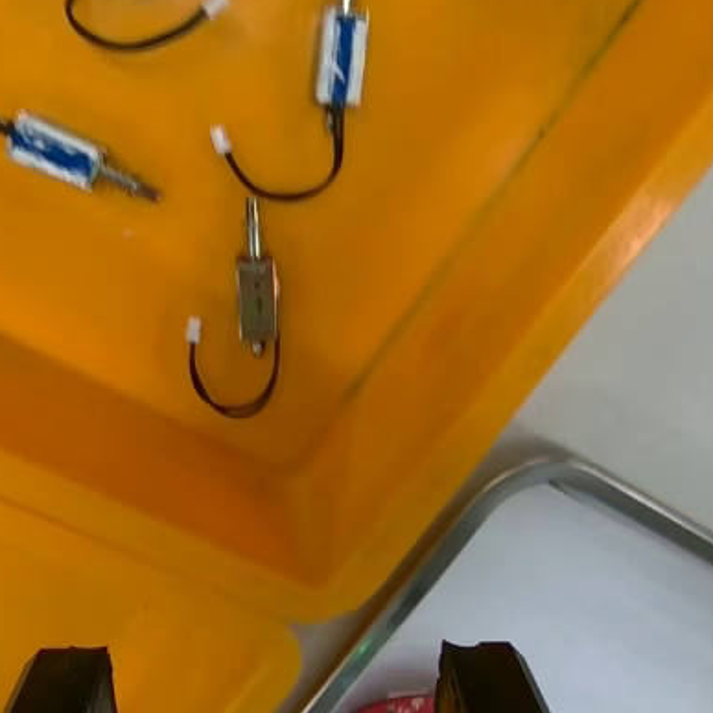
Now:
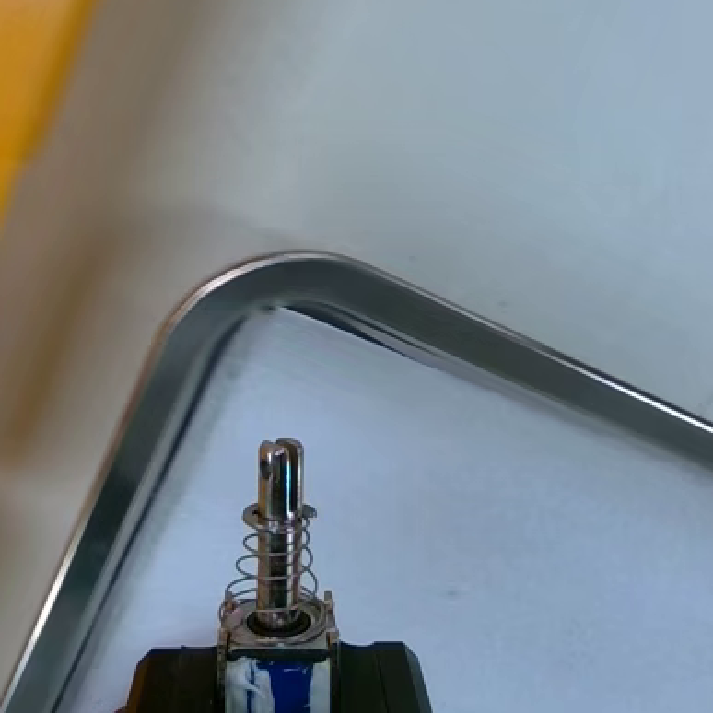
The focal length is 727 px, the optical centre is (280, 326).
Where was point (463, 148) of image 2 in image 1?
[634, 378]
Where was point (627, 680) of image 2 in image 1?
[660, 696]
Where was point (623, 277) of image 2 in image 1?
[707, 455]
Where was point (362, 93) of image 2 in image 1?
[585, 344]
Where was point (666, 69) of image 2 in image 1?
out of view
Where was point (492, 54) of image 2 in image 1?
[663, 327]
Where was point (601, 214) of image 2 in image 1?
[703, 419]
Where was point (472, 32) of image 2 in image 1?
[655, 315]
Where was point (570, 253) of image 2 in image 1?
[680, 440]
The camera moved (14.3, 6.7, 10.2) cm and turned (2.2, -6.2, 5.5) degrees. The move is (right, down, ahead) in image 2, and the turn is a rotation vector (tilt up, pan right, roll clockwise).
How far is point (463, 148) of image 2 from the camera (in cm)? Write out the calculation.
Same point in image 1: (634, 378)
Lens distortion: small
With the camera's turn undone = (634, 378) rotated by (-2.2, 6.2, -5.5) degrees = (743, 370)
Shift in x = 743 − 463 = 280 px
Pixels from centre = 743 − 280 = 463 px
Depth = (focal length × move right − pixels from centre × move ahead) / shift = (727 × 14.3 − 463 × 10.2) / 280 = (10396.1 − 4722.6) / 280 = 5673.5 / 280 = 20.3 cm
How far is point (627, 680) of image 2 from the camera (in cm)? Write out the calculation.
Same point in image 1: (660, 696)
Lens distortion: small
With the camera's turn undone = (660, 696) rotated by (-2.2, 6.2, -5.5) degrees = (815, 714)
Shift in x = 815 − 627 = 188 px
Pixels from centre = 815 − 280 = 535 px
Depth = (focal length × move right − pixels from centre × move ahead) / shift = (727 × 14.3 − 535 × 10.2) / 188 = (10396.1 − 5457) / 188 = 4939.1 / 188 = 26.3 cm
